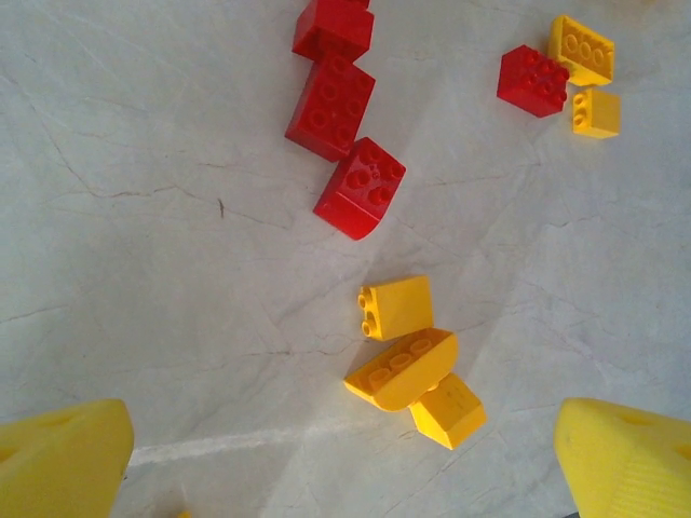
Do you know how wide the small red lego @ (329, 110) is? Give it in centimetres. 3.4 cm.
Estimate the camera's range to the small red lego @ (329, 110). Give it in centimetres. 21.9 cm.
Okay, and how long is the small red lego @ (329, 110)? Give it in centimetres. 5.0 cm.
